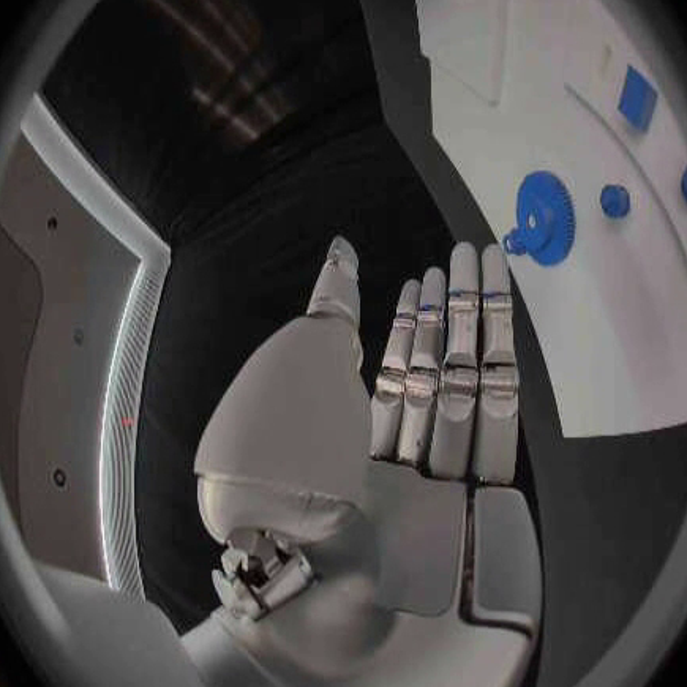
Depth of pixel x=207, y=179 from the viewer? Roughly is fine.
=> Pixel x=207, y=179 has a depth from the camera of 1029 mm.
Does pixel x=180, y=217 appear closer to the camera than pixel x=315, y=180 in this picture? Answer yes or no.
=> no
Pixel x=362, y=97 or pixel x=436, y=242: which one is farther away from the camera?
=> For pixel x=362, y=97 versus pixel x=436, y=242, the deeper object is pixel x=362, y=97.
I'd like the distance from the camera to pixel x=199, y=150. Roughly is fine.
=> In camera coordinates, pixel x=199, y=150 has a depth of 883 mm.
